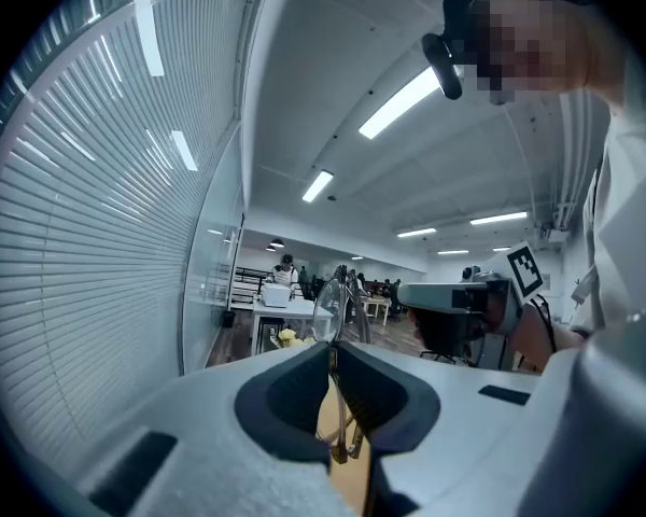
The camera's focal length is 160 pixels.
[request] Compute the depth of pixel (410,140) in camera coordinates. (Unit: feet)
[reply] 7.5 ft
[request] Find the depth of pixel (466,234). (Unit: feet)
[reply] 15.3 ft
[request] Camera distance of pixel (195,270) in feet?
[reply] 3.6 ft
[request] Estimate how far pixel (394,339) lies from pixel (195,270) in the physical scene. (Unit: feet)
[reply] 12.8 ft
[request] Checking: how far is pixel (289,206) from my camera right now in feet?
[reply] 14.8 ft
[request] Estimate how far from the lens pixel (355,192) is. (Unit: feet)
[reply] 14.3 ft
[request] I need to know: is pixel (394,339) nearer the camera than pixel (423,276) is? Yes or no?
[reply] yes
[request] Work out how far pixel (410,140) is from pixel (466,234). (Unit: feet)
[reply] 14.8 ft
